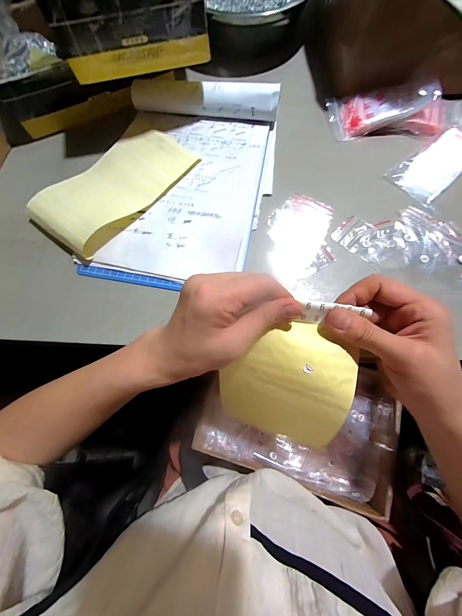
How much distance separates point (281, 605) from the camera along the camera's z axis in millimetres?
180

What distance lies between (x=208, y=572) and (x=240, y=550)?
0.093 feet

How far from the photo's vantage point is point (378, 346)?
0.19 metres

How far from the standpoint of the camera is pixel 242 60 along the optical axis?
427mm

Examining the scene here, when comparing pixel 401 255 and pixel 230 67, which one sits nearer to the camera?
pixel 401 255

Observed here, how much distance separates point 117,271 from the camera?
0.31 metres

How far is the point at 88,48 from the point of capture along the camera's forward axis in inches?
11.04

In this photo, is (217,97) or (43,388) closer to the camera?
(43,388)

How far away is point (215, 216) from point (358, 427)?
36.3cm

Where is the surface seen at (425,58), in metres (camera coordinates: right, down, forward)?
(0.268, -0.344, 0.335)

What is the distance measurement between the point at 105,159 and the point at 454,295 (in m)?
0.50

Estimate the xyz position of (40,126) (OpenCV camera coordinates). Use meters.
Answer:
(-0.292, -0.279, 0.373)

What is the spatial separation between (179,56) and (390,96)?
0.962 ft

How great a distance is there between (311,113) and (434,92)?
157 mm

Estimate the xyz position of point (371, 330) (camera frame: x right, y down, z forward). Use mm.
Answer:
(112, 18, 194)

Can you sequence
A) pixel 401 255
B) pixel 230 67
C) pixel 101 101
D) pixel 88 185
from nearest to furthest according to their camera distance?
pixel 401 255, pixel 88 185, pixel 101 101, pixel 230 67

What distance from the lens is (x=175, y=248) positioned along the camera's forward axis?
0.32m

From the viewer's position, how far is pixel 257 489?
0.25 metres

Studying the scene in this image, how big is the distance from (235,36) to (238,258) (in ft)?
1.34

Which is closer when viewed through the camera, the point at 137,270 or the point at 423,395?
the point at 423,395

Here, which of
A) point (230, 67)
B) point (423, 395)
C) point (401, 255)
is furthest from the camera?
point (230, 67)

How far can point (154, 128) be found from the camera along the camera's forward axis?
0.37m

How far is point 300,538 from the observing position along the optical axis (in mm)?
217
